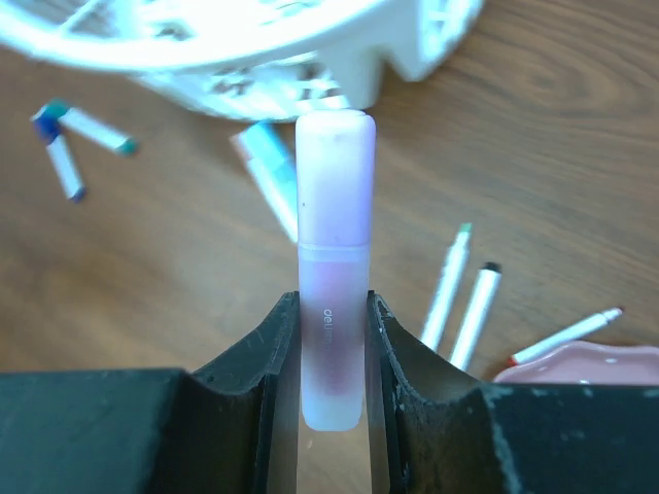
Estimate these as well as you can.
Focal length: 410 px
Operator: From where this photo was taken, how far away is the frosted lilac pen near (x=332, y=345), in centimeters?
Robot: 13.7 cm
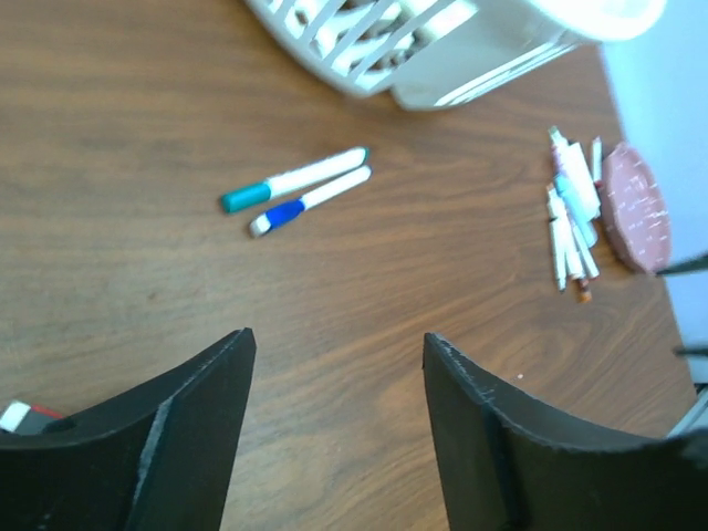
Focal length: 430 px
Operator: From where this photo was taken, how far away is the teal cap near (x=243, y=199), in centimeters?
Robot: 26.1 cm
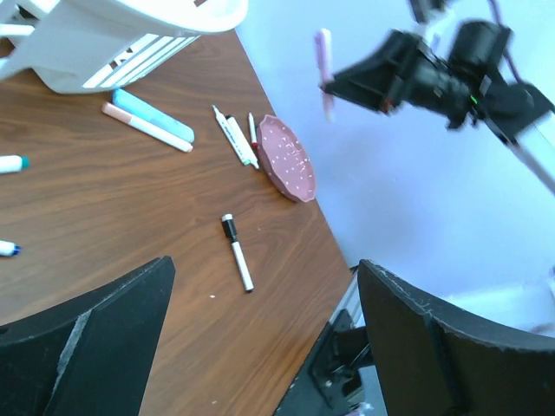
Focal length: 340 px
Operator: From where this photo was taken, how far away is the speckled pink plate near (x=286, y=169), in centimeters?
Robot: 69.2 cm
